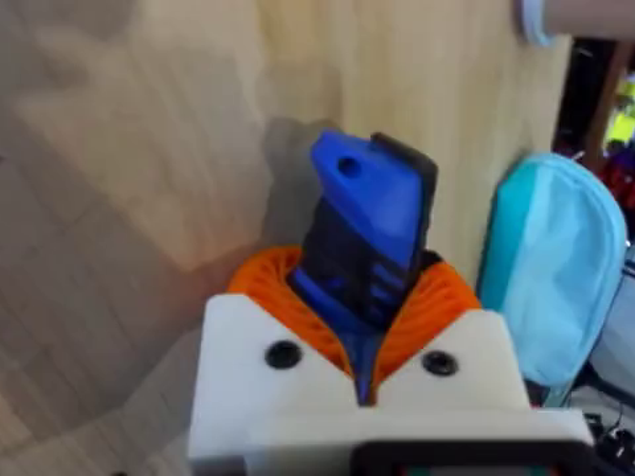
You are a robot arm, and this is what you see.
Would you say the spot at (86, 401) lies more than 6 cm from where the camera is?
yes
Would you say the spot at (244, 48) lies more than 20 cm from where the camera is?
no
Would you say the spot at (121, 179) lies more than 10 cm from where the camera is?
yes
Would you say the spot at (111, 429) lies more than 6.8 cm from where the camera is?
yes
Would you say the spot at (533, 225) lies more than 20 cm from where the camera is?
yes
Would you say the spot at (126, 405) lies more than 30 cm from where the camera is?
no
